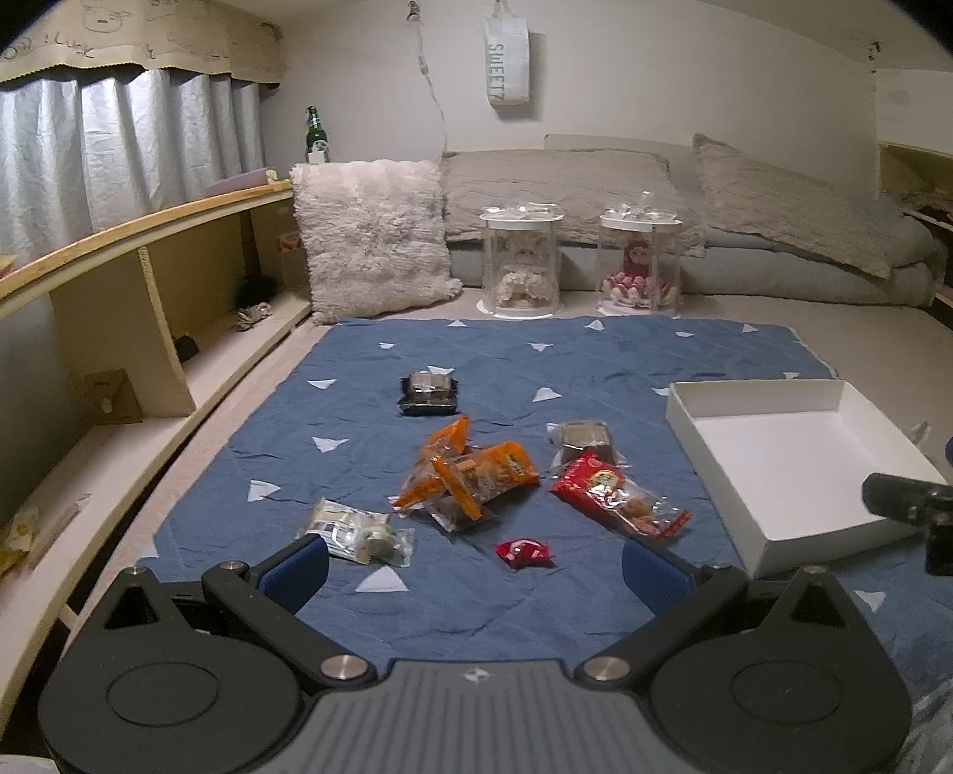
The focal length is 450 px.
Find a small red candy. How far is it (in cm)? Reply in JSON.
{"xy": [523, 551], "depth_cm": 35.7}
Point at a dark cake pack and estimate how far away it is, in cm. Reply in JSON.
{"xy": [429, 392], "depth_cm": 56.6}
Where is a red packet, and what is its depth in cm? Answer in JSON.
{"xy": [620, 492], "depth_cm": 40.1}
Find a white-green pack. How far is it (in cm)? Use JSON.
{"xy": [358, 530], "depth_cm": 37.6}
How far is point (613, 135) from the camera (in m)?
1.139
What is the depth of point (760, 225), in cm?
95.6
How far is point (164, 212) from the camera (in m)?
0.424
